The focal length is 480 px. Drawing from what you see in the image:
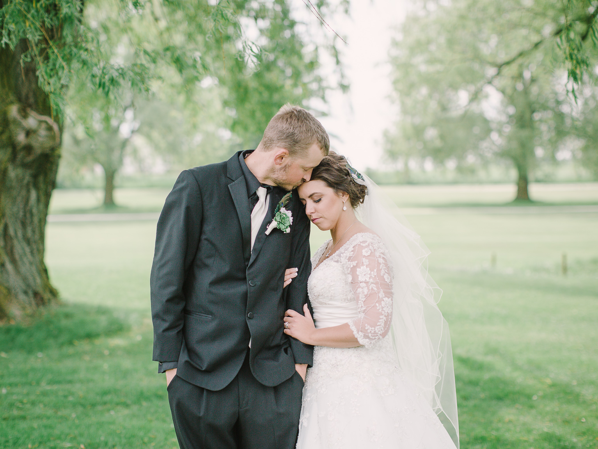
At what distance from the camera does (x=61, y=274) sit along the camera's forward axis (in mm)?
12992

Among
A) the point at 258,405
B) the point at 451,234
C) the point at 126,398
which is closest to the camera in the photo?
the point at 258,405

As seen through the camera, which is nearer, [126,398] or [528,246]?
[126,398]

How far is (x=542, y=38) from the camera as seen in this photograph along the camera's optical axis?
840 centimetres

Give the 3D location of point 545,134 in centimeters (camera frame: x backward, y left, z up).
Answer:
(-3357, -1679, 616)

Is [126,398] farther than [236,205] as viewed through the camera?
Yes

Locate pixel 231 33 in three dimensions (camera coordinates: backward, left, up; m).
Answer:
(-7.24, 1.02, 2.86)

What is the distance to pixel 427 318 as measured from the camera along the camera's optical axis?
3.43 meters

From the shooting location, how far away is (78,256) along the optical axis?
17113 millimetres

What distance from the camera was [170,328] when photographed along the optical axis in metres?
2.42

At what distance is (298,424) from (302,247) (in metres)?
1.00

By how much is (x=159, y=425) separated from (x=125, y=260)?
12.4 m

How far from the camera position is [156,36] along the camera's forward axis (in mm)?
9266

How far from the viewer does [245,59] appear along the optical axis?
16.1 ft

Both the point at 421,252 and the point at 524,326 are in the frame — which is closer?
the point at 421,252

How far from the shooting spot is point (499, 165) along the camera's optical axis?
40572 millimetres

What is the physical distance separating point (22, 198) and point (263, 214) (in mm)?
5736

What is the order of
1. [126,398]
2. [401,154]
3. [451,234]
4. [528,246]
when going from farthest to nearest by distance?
[401,154]
[451,234]
[528,246]
[126,398]

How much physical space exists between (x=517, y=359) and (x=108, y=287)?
878 centimetres

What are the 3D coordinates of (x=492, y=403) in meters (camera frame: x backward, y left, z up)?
(-5.50, -2.20, -2.03)

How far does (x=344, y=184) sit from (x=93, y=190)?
50456 millimetres

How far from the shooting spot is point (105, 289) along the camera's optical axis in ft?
36.0

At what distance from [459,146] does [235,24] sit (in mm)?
33281
